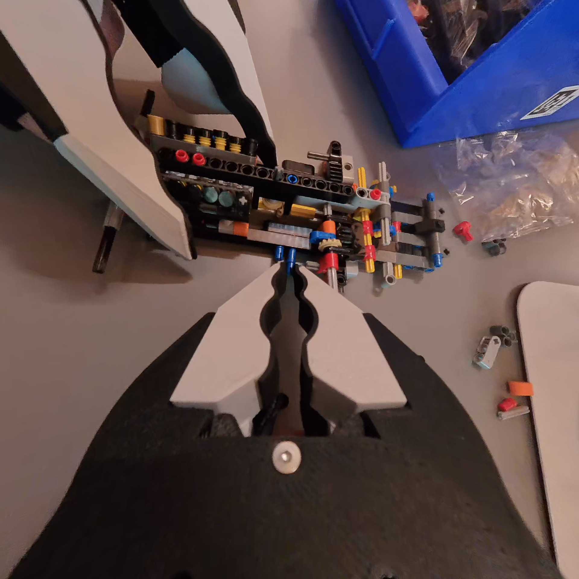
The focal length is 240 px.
Measured from the camera, the surface at (124, 273) is 0.14 meters away.
The surface at (481, 425) appears at a camera distance of 0.16 meters.
Measured from the camera, the surface at (56, 284) is 0.13 meters away.
The surface at (347, 12) has a depth from the camera of 0.20 meters.
The Euclidean distance from the surface at (488, 132) to the surface at (347, 12) measures 0.16 meters.
The real-world distance between the surface at (124, 273) and the surface at (56, 284) is approximately 0.03 meters.
The camera sees the surface at (488, 132) at a depth of 0.22 meters.
When the surface at (422, 378) and the surface at (359, 132) are compared by distance to the camera, the closer is the surface at (422, 378).
